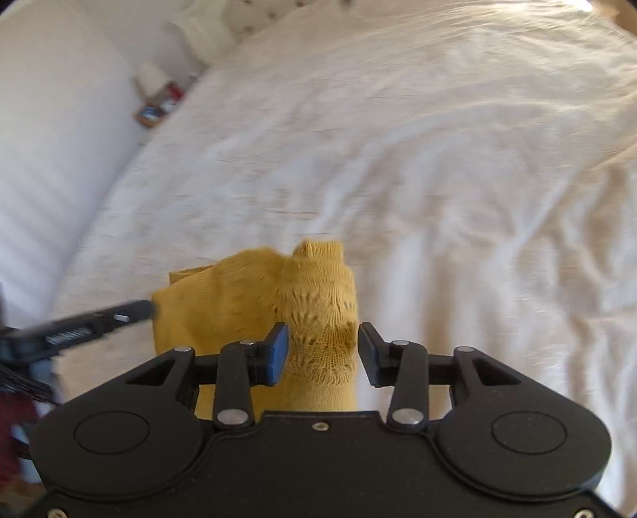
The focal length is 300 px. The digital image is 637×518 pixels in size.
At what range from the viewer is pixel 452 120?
334 millimetres

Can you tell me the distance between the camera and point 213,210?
0.46 metres

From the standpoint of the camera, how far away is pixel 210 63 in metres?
1.41

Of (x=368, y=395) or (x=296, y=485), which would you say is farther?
(x=368, y=395)

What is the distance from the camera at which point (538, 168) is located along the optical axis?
24.9 cm

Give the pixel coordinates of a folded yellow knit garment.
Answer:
(255, 307)

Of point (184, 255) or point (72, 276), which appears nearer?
point (184, 255)

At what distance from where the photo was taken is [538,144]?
26.2cm

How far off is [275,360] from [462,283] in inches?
7.35

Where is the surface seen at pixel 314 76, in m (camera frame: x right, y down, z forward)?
(-0.025, -0.466, 0.638)

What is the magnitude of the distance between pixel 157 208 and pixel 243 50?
1.08 meters

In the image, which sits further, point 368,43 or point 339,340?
point 368,43

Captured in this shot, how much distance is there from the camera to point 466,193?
0.896ft

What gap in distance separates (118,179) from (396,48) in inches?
65.62

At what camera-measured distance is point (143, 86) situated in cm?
140.8

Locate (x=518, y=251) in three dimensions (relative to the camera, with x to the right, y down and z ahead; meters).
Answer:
(0.172, -0.010, 0.221)

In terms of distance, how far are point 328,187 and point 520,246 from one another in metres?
0.24

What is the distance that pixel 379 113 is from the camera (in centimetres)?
41.0
